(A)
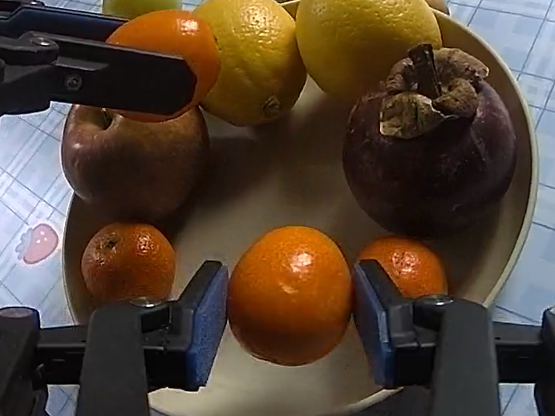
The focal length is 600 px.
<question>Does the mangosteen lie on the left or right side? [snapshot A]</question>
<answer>right</answer>
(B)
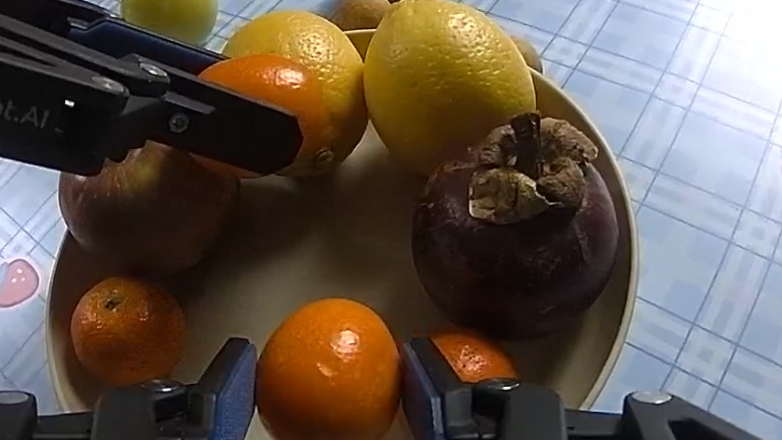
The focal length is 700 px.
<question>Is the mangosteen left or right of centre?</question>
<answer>right</answer>
